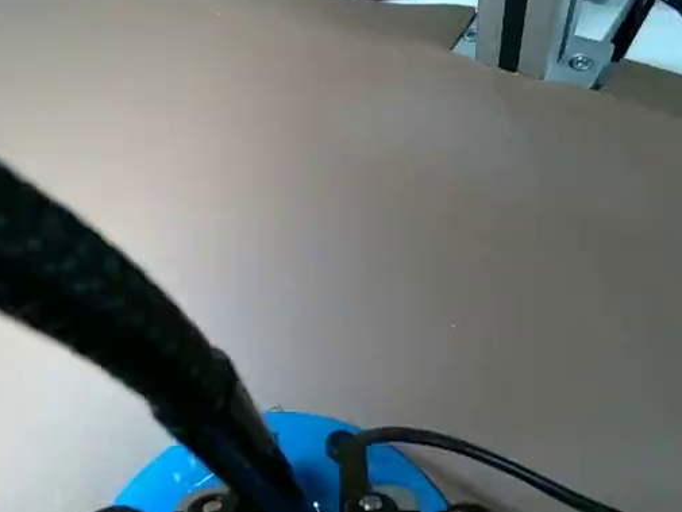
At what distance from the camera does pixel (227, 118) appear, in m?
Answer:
0.299
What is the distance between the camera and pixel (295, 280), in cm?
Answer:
23.4
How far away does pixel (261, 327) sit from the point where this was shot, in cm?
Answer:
22.4
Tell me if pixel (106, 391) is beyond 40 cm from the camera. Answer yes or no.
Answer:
No.
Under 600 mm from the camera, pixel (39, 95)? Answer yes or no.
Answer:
Yes.
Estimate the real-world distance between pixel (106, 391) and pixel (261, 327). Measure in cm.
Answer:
7.1
